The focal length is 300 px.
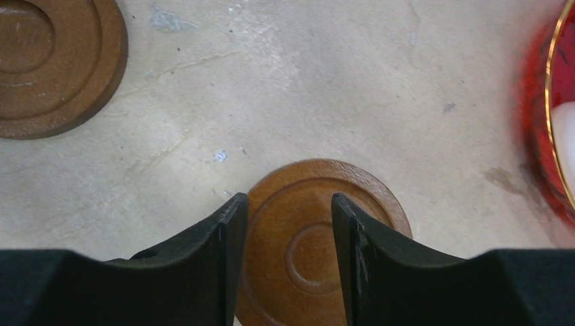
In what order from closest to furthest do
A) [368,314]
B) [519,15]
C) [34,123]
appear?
1. [368,314]
2. [34,123]
3. [519,15]

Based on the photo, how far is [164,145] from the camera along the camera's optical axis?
0.174 metres

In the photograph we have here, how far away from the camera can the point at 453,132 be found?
0.665 feet

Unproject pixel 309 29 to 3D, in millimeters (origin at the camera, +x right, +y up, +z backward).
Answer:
(11, 89, -189)

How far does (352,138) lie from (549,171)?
0.403 feet

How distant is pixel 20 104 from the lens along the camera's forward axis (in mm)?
155

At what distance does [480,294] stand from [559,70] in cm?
25.7

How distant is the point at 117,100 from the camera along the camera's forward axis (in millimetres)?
170

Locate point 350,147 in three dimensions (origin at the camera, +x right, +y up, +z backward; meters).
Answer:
(0.037, 0.013, -0.191)

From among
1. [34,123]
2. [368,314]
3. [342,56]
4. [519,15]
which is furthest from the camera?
[519,15]

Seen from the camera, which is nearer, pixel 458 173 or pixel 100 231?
pixel 100 231

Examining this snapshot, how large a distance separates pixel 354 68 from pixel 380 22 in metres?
0.038

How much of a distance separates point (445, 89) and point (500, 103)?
0.145ft

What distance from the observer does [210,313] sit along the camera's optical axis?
0.264 feet

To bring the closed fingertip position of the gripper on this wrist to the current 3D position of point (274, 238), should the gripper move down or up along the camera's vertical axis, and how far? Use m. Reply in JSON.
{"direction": "down", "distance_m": 0.023}

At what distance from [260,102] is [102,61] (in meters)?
0.089

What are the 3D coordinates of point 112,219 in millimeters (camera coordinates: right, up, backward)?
(-104, -29, -168)

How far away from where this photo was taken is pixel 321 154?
7.40 inches

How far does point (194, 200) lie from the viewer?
0.175 m

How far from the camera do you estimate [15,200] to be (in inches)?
6.33

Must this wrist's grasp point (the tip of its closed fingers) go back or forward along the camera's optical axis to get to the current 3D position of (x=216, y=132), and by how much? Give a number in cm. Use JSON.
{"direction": "forward", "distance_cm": 2.9}

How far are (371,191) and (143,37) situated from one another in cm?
16.1

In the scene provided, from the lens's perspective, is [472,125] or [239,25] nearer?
[239,25]

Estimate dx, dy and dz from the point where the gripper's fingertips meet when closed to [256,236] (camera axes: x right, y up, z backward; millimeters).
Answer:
(-18, -22, -10)

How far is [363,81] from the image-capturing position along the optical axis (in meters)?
0.194

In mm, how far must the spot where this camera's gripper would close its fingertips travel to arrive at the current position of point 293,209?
16

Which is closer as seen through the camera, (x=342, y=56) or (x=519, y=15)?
(x=342, y=56)
